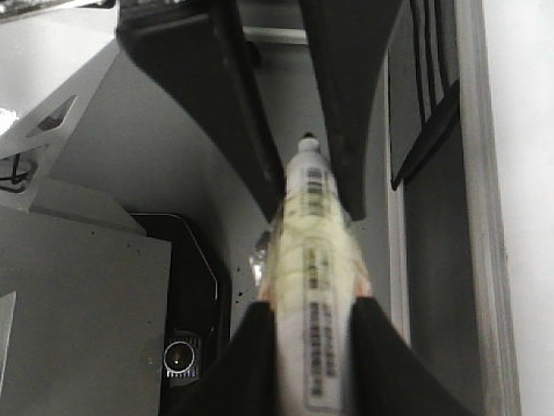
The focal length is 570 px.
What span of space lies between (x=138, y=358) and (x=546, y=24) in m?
0.715

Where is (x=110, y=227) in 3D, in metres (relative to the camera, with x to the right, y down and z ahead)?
(-0.238, 0.027, 0.843)

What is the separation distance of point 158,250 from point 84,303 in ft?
0.819

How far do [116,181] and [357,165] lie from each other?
1.154 meters

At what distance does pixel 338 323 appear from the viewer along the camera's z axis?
100mm

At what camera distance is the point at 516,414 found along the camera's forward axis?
0.290 meters

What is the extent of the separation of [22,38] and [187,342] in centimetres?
60.3

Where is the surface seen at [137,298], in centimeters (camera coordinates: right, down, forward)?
(-20.3, 13.1, 85.9)

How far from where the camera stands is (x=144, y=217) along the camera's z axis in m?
1.060

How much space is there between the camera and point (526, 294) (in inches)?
11.70

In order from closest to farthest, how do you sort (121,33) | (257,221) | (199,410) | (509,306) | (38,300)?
(199,410), (121,33), (509,306), (38,300), (257,221)

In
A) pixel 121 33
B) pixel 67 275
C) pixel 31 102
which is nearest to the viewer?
pixel 121 33

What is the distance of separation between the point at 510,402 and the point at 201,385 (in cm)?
25.7

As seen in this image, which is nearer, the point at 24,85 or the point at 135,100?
the point at 24,85

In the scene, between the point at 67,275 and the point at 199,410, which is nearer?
the point at 199,410

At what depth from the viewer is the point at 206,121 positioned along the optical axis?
13.3 cm

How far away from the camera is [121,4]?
4.59 inches

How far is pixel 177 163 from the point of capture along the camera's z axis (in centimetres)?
124.4

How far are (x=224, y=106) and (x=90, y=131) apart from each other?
1.227m

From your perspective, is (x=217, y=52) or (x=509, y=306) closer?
(x=217, y=52)

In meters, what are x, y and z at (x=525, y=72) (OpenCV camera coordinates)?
(0.145, -0.079, 0.321)

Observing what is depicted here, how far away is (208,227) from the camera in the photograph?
1197 mm

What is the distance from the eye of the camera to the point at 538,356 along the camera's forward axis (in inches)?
11.24
